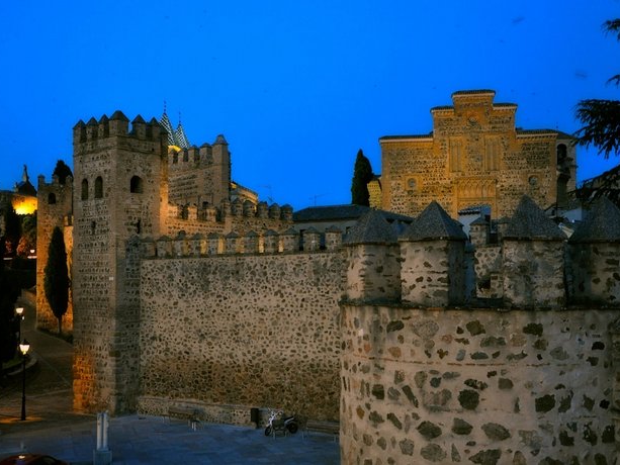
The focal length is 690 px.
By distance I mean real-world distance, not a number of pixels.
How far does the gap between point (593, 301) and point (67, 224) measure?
36.5 metres

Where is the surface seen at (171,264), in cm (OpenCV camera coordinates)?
(-396, 91, 1959)

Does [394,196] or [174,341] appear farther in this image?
[394,196]

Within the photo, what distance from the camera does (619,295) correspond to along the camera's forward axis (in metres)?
6.02

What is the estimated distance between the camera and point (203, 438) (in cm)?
1660

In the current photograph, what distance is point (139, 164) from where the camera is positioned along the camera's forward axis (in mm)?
20265

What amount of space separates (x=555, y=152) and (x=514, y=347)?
32620 mm

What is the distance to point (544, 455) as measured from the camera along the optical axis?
5694mm

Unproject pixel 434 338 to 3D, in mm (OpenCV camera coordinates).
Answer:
(1060, 901, 5897)

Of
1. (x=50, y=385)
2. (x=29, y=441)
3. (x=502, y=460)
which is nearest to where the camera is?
(x=502, y=460)

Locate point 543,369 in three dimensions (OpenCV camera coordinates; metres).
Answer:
(1.91, 1.12, 5.69)

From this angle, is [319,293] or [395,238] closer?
[395,238]

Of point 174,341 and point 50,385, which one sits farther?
point 50,385

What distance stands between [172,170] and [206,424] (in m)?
11.6

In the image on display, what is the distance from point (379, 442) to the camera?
6.25 metres

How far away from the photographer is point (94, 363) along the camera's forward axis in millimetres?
19847

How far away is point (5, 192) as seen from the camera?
6603cm

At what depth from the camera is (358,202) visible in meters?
43.8

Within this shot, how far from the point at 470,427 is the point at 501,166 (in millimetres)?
32602

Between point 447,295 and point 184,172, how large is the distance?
21.2m

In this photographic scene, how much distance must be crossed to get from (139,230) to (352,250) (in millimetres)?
14207

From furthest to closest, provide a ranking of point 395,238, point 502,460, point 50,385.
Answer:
point 50,385 > point 395,238 > point 502,460

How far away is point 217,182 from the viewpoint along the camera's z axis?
2451cm
